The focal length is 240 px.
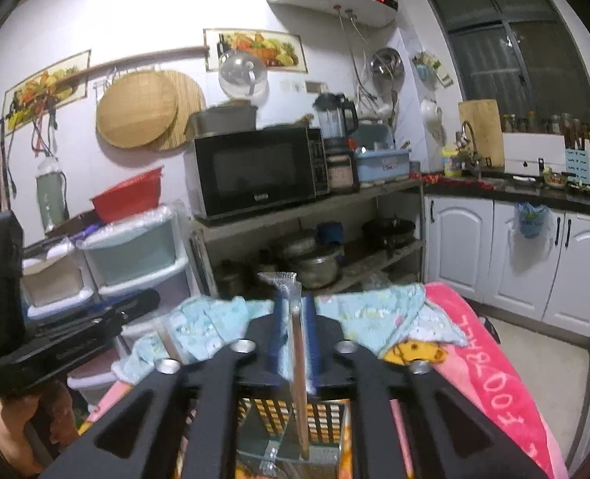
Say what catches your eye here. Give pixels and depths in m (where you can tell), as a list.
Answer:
- pink blanket (493, 375)
- plastic-wrapped chopstick (298, 359)
- caddy (323, 418): 0.217 m

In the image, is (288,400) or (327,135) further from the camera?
(327,135)

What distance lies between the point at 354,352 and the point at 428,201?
1.371m

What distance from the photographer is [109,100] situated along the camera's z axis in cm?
67.1

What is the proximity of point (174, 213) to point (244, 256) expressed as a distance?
1.660ft

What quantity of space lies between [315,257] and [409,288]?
0.433 metres

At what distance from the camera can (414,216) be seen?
1305mm

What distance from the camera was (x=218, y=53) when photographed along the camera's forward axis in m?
0.895

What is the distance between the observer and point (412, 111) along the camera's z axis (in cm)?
133.5

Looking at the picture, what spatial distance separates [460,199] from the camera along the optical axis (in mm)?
1034

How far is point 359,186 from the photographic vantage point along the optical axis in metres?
0.973

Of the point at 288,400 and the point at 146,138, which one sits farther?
the point at 146,138

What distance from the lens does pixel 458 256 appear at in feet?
3.682

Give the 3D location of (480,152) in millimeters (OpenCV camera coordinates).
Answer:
(1247, -583, 1190)

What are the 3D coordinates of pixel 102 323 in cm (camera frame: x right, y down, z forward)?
(-11.7, 5.1, 10.7)

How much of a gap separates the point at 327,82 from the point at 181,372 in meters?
1.542

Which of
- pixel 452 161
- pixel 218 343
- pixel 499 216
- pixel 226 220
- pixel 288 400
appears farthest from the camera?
pixel 452 161

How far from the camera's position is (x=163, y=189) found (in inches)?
35.84
